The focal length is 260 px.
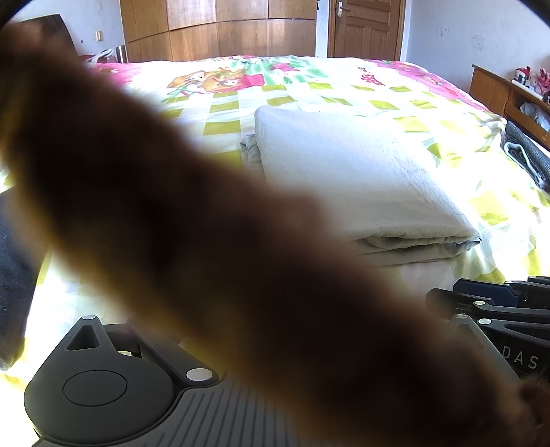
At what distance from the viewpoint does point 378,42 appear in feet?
6.837

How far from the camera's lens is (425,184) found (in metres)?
0.225

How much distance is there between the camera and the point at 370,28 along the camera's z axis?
6.447 feet

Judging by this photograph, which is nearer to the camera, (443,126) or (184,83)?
(443,126)

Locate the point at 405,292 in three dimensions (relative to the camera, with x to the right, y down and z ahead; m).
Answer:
(0.095, 0.039, 0.169)

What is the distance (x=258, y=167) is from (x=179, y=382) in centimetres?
23.5

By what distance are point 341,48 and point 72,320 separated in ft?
10.021

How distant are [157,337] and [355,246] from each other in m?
0.142

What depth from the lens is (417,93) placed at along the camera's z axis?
515 mm

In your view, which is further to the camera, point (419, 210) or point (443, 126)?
point (443, 126)

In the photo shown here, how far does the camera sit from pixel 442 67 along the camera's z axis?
1681mm

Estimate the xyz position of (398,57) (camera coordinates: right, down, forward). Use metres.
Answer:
(1.446, -2.136, 2.211)

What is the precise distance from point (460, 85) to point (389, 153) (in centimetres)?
234.9

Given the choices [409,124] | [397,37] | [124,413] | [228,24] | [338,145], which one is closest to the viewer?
[124,413]

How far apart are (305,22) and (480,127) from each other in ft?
6.479

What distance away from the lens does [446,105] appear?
48.8cm

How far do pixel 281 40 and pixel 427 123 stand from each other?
6.473ft

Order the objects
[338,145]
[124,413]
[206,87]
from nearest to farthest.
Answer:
[124,413], [338,145], [206,87]

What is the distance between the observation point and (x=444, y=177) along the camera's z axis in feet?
0.929

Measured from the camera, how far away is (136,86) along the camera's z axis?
67.8 cm

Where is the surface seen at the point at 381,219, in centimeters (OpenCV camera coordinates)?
(7.7, -1.4, 17.5)

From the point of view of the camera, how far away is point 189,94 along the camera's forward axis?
20.45 inches

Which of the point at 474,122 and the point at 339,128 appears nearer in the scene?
the point at 339,128
